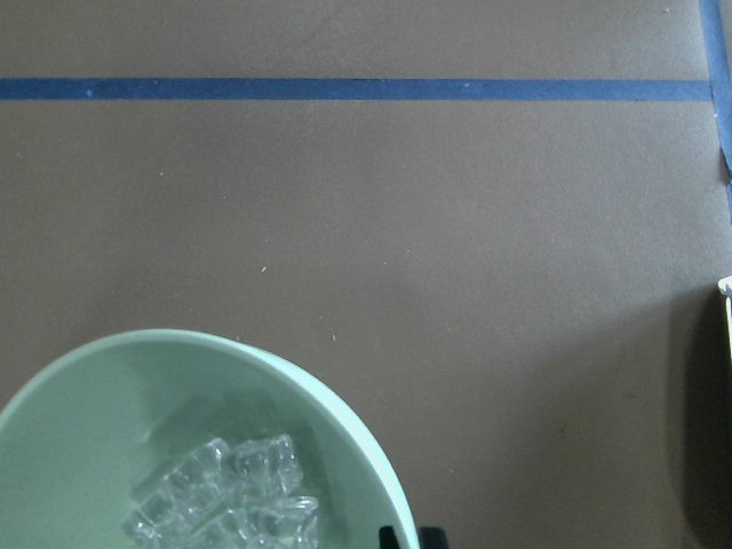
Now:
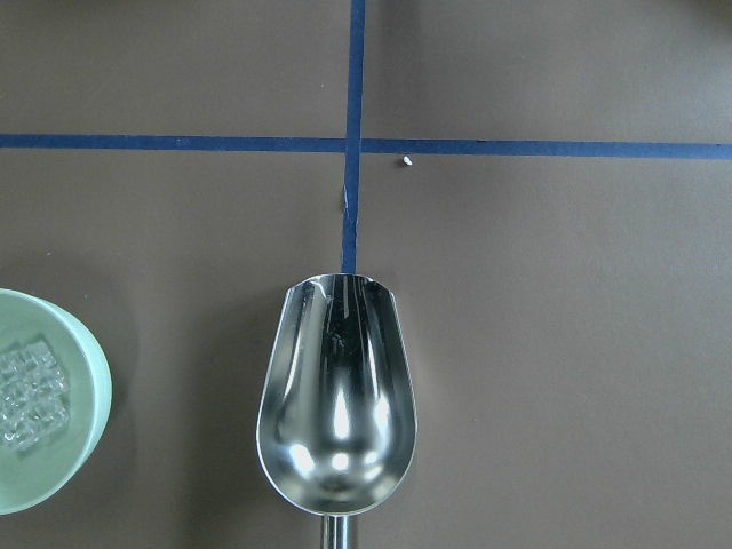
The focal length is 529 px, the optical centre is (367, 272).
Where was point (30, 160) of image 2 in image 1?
[225, 119]
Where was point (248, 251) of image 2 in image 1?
[595, 248]
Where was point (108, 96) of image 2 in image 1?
[349, 23]
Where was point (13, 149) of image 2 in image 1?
[194, 101]
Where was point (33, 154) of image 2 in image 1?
[230, 110]
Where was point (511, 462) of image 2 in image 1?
out of view
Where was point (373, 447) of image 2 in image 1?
out of view
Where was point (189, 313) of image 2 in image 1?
[513, 354]
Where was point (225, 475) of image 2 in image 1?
out of view
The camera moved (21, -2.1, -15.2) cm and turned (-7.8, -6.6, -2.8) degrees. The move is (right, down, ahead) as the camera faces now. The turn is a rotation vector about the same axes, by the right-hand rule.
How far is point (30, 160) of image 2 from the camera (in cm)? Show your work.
Same point in image 1: (225, 119)
Lens distortion: small
Corrected for the turn = (225, 119) rotated by (7.8, 6.6, 2.8) degrees = (293, 36)
Parallax in x = 293 - 30 = 263 px
Pixels from centre = 293 - 367 = -74 px
Depth = (focal length · move right - pixels from centre · move ahead) / parallax = (529 · 21 - (-74) · (-15.2)) / 263 = (11109 - 1124.8) / 263 = 9984.2 / 263 = 38.0 cm
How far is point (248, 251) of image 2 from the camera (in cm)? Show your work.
Same point in image 1: (595, 248)
Lens distortion: small
Corrected for the turn = (595, 248) rotated by (7.8, 6.6, 2.8) degrees = (678, 185)
Parallax in x = 678 - 248 = 430 px
Pixels from centre = 678 - 367 = 311 px
Depth = (focal length · move right - pixels from centre · move ahead) / parallax = (529 · 21 - 311 · (-15.2)) / 430 = (11109 - (-4727.2)) / 430 = 15836.2 / 430 = 36.8 cm
